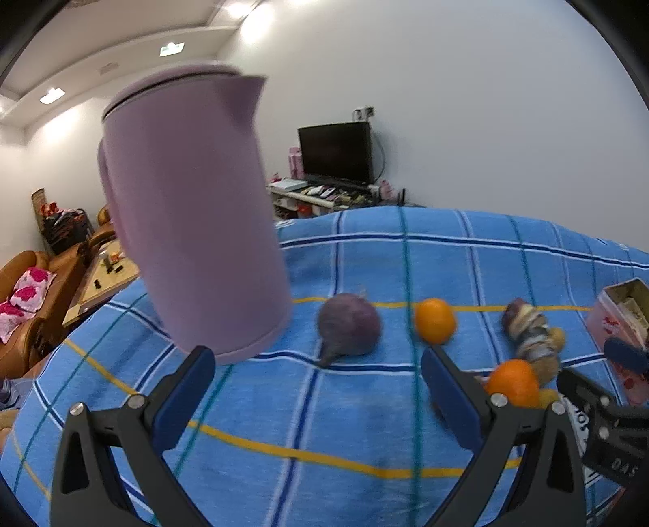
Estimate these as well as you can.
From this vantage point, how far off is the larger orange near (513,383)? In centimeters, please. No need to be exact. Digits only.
11
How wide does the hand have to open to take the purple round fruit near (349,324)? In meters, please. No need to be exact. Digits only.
0.05
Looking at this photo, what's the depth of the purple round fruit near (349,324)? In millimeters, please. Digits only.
170
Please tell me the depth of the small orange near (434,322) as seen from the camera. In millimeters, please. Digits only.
181
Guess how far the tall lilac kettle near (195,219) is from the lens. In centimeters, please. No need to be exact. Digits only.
14
